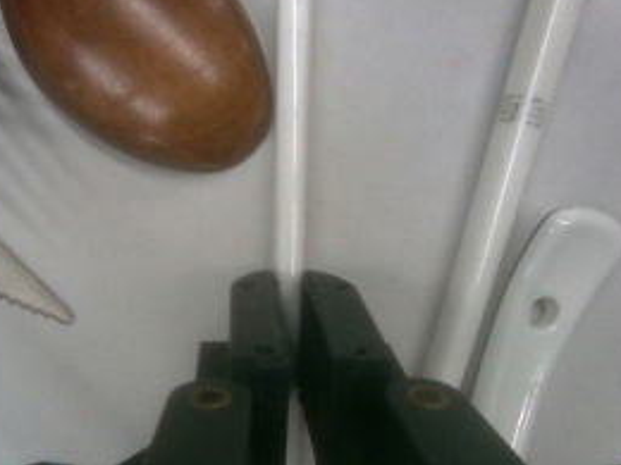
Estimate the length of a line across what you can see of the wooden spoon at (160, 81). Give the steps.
True span: about 4.6 cm
Opposite edges: (37, 81), (268, 81)
Span in the image = 268 - 37 = 231 px
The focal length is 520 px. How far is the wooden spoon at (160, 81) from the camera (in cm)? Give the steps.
Distance from the camera = focal length * true span / span in the image = 520 * 4.6 / 231 = 10.4 cm
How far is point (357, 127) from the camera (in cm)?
10.5
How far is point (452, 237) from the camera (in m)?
0.104
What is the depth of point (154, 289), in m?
0.113
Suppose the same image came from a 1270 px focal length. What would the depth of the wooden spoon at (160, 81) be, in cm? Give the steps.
Distance from the camera = focal length * true span / span in the image = 1270 * 4.6 / 231 = 25.3 cm
